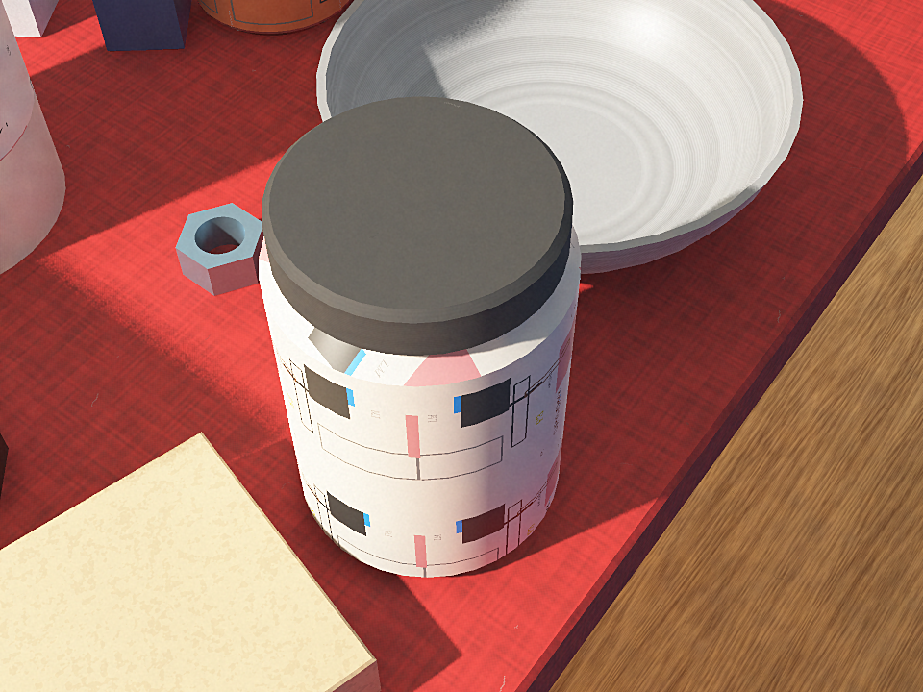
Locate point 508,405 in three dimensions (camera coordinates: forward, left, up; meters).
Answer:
(0.279, -0.011, -0.013)

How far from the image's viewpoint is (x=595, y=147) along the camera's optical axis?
438 millimetres

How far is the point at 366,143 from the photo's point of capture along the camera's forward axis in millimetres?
280

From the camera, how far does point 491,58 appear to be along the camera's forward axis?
45.7 centimetres

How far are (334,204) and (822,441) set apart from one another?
3.564ft

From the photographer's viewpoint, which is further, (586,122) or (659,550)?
(659,550)

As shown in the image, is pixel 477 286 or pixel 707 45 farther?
pixel 707 45

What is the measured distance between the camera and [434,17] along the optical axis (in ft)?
1.470

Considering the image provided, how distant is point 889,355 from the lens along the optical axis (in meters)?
1.337

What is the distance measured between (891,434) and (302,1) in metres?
0.977

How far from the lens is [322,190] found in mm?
271

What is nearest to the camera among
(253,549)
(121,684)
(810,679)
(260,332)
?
(121,684)

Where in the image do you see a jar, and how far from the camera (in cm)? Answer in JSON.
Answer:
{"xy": [422, 328], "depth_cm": 25.2}

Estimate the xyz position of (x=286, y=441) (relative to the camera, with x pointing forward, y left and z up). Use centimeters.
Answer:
(36.7, 5.3, -2.9)

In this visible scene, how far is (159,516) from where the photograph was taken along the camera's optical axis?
32.8 centimetres

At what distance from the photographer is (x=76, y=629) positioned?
308 millimetres

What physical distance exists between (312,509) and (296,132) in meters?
0.166

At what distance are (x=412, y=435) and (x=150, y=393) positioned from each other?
5.18 inches
